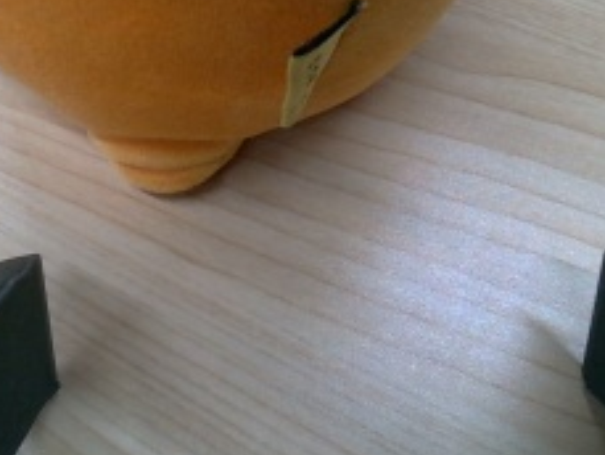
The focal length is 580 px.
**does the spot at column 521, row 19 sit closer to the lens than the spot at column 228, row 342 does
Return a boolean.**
False

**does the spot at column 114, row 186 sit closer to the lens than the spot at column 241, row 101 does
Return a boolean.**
False

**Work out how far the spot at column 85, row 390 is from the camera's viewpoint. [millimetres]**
98 millimeters.

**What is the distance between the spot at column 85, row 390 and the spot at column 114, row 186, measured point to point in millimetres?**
~42 millimeters

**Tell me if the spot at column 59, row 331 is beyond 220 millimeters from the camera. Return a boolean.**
False

